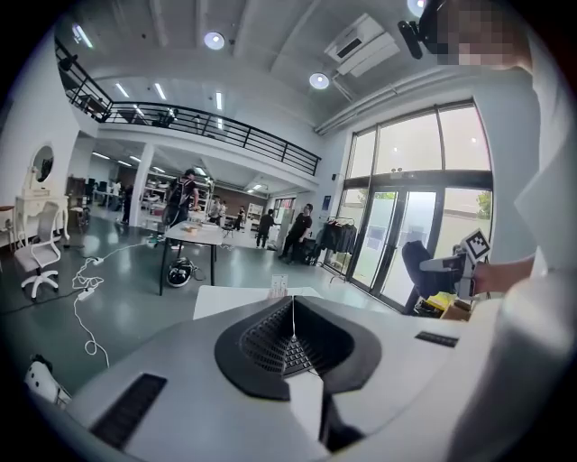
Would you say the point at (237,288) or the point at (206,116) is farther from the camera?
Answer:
The point at (206,116).
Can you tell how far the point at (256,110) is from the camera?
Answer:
366 cm.
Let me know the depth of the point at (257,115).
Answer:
370 cm.
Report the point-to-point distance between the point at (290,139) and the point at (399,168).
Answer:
355 cm.
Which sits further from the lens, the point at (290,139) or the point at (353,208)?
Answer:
The point at (290,139).
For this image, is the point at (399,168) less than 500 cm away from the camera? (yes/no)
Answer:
Yes.
